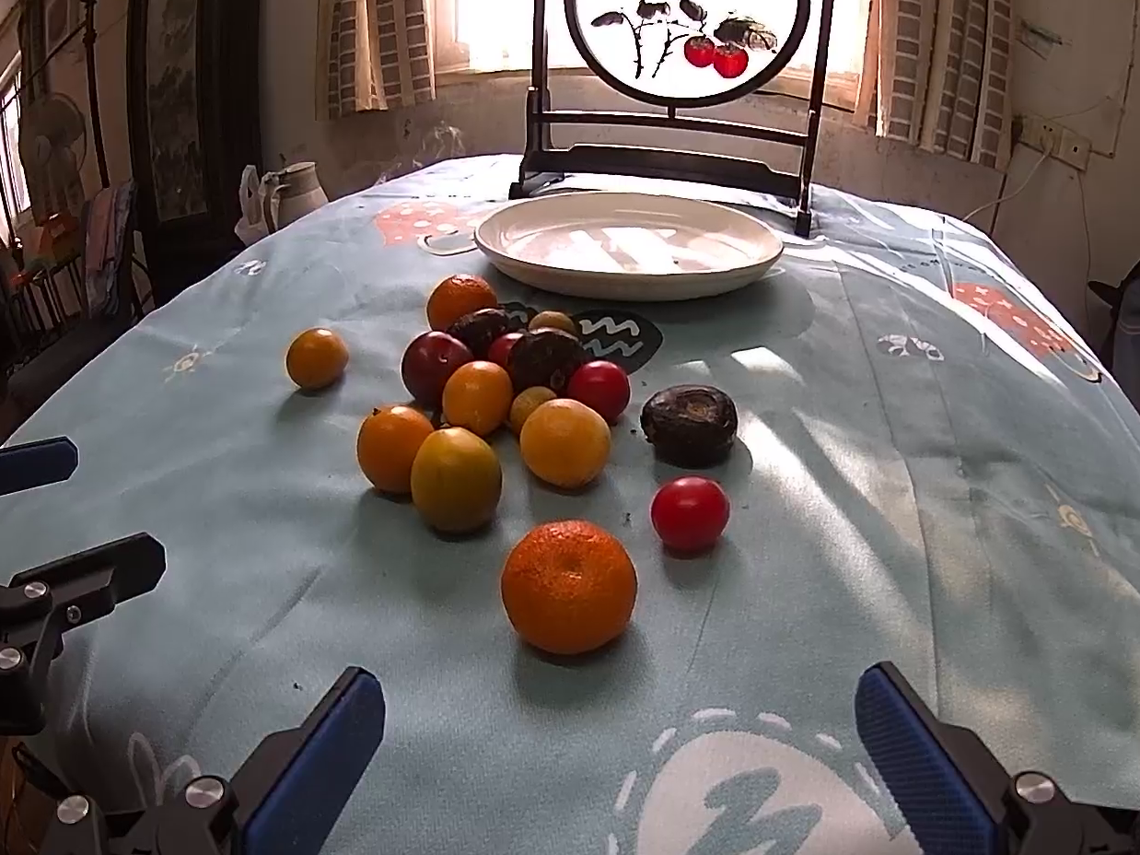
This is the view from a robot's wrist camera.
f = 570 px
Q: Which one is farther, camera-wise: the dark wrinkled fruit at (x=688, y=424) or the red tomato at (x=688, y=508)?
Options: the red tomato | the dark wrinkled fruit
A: the dark wrinkled fruit
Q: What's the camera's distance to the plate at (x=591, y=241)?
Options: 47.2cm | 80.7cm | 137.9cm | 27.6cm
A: 47.2cm
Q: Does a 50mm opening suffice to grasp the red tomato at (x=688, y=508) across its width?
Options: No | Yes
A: Yes
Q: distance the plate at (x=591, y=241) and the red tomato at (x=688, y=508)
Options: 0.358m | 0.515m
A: 0.358m
